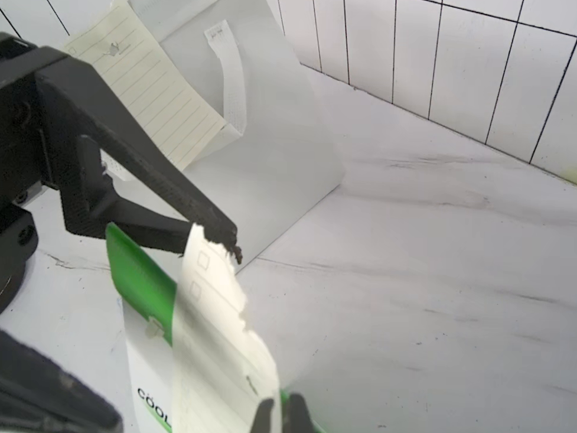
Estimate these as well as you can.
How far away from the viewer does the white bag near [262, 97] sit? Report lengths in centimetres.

39.4 centimetres

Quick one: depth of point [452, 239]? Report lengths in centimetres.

41.2 centimetres

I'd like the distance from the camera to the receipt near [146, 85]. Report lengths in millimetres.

335 millimetres

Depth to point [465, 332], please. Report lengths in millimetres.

360 millimetres

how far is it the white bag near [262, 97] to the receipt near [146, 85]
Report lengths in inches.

4.5 inches

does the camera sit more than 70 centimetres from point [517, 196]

no

